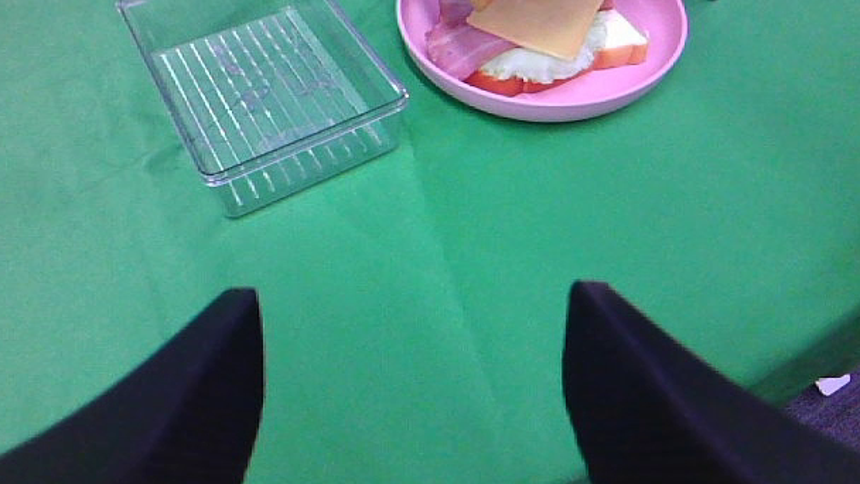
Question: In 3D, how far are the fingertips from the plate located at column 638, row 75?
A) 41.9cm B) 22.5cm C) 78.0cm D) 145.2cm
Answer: A

